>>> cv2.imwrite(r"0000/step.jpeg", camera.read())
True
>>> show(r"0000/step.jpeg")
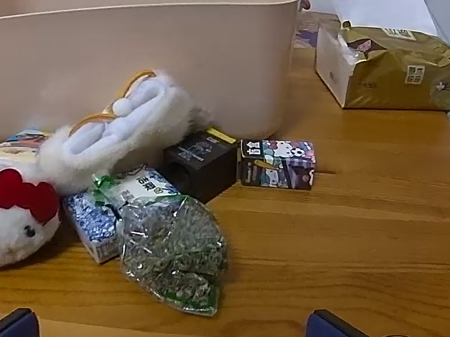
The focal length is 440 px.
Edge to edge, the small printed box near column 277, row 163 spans three centimetres.
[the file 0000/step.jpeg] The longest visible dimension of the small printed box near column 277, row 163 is five centimetres.
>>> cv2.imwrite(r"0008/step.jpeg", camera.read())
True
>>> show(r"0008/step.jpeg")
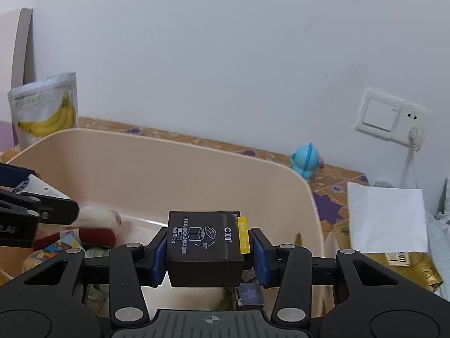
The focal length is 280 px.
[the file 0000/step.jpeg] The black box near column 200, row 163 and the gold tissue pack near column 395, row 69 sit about twenty-three centimetres from each other.
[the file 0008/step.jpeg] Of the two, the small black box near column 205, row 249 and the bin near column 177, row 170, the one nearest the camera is the small black box.
